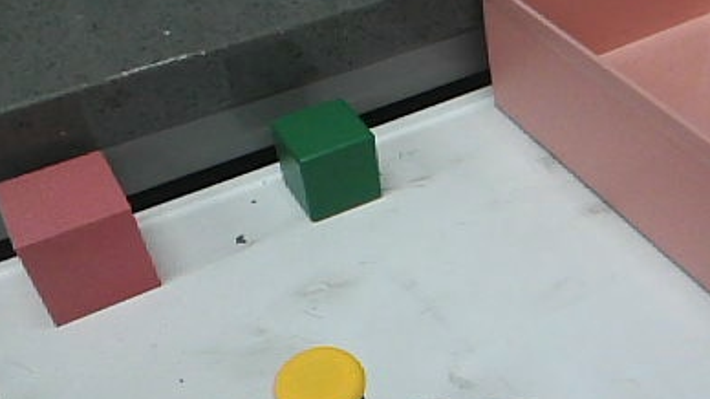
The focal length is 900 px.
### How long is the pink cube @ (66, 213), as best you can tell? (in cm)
Somewhere around 8.3 cm.

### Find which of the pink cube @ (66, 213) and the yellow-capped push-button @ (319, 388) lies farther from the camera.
The pink cube is the more distant one.

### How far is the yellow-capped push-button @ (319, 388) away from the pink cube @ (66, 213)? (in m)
roughly 0.201 m

